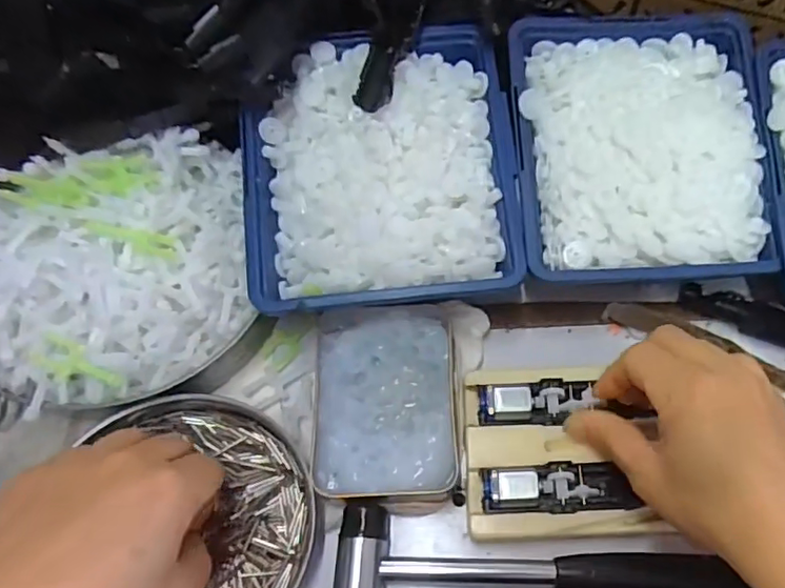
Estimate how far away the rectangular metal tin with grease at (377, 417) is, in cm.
32.6
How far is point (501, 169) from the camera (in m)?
0.310
